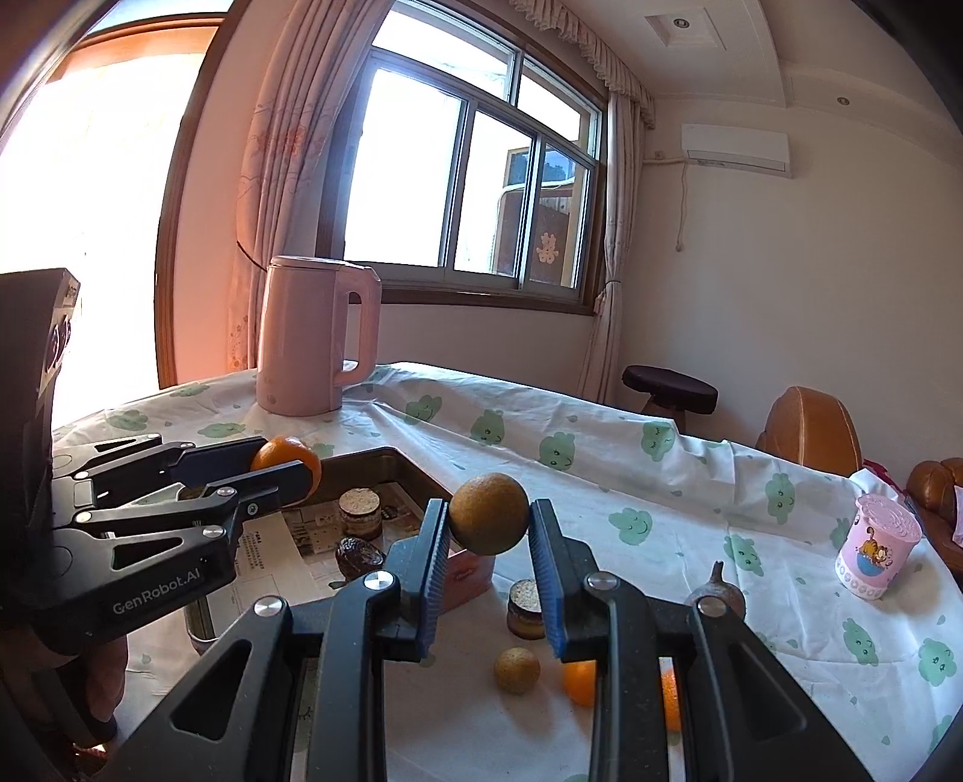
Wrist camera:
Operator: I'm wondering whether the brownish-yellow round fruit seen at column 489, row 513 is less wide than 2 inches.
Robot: yes
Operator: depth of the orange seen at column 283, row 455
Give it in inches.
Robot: 6.2 inches
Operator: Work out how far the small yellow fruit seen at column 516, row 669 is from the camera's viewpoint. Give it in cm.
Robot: 15.9 centimeters
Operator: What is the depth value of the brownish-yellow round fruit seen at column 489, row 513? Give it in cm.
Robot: 10.8 centimeters
